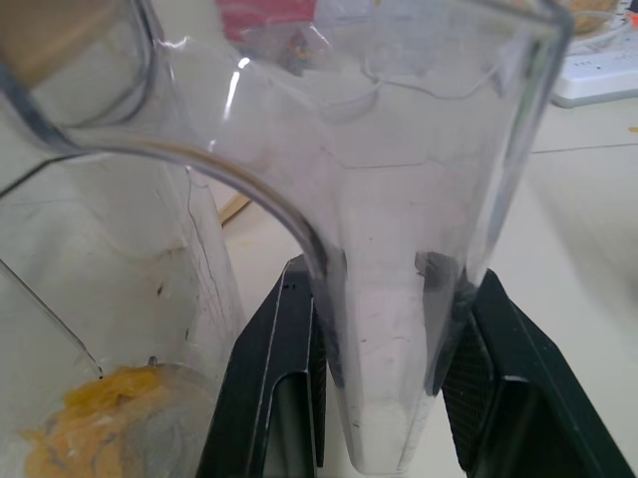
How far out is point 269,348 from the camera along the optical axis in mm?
62

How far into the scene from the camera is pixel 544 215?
244 millimetres

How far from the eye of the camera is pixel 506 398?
0.194ft

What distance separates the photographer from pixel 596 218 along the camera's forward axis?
24.3 cm

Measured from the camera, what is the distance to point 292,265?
8.0cm

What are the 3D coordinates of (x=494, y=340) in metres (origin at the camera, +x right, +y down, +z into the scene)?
(0.029, 0.016, 0.063)

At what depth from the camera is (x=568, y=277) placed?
0.699 feet

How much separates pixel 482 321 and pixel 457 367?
0.011 metres

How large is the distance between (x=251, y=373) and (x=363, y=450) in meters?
0.043

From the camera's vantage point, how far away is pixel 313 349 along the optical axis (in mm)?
64

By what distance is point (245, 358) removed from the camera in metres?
0.061

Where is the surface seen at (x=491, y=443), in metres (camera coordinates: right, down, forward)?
(0.028, 0.033, 0.063)

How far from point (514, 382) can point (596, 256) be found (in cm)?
21.0

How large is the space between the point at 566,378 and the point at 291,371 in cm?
4.2

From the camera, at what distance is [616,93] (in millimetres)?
355

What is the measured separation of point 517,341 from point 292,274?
0.041 m

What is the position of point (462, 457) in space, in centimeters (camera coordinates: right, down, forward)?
(2.6, 4.0, 7.1)
